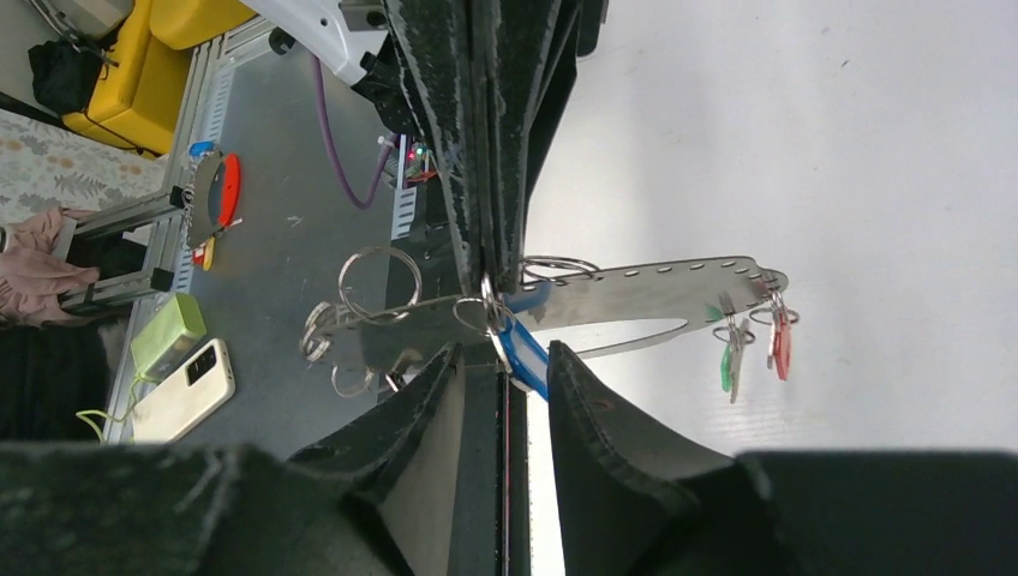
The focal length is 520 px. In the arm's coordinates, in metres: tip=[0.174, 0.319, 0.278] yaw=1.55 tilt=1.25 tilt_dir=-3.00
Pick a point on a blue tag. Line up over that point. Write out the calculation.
Blue tag: pixel (525, 351)
Where the gripper would land: (505, 354)
Error right in the image ≈ 0.004 m
Error up in the image ≈ 0.002 m
Image right, in the arm's axes = (cos(yaw), sin(yaw)) = (cos(1.55), sin(1.55)) = (0.021, 1.000)
Image up, in the arm's axes = (-sin(yaw), cos(yaw)) = (-1.000, 0.021)
Move = error right × image right + error up × image up = 0.004 × (0.021, 1.000) + 0.002 × (-1.000, 0.021) = (-0.002, 0.004) m
Target = tip + move = (0.174, 0.319) + (-0.002, 0.004) = (0.172, 0.323) m
Distance to move = √((-0.002)² + 0.004²) = 0.004 m
Lined up to begin with (within 0.02 m)? 0.004 < 0.02, so yes
